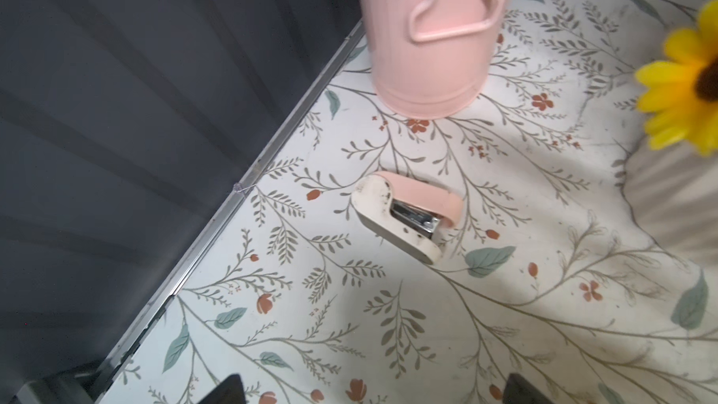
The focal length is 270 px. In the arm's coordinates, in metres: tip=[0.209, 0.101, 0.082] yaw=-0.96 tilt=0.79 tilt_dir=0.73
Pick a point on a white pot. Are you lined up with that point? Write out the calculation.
White pot: at (687, 194)
Spot straight below the gripper: (387, 363)
Gap right in the image ~ 0.153 m
Gap up in the image ~ 0.077 m
Image right, in the arm's axes = (cos(yaw), sin(yaw)) = (cos(-0.96), sin(-0.96)) = (0.574, -0.819)
Image up, in the arm's axes = (-sin(yaw), cos(yaw)) = (0.819, 0.574)
Move = gap right * image right + gap up * image up = 0.153 * (0.574, -0.819) + 0.077 * (0.819, 0.574) = (0.151, -0.081) m
Target = tip + move = (0.209, 0.101) + (0.151, -0.081) = (0.360, 0.020) m
Length of the move = sqrt(0.151**2 + (-0.081)**2) = 0.171 m
Lined up (within 0.02 m)? 0.171 >= 0.02, so no
